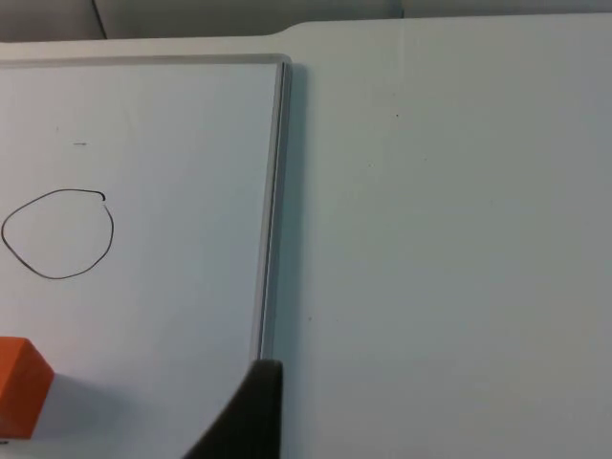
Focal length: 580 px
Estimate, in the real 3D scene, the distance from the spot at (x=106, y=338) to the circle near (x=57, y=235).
12.1 cm.

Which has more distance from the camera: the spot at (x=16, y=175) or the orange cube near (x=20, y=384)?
The spot at (x=16, y=175).

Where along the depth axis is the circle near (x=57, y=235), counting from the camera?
50.0 cm.

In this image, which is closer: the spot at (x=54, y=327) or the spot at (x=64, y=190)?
The spot at (x=54, y=327).

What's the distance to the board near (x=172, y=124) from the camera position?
59.2 cm.

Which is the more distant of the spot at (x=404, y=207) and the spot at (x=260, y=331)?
The spot at (x=404, y=207).

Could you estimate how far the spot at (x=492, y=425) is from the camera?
38.1 cm.

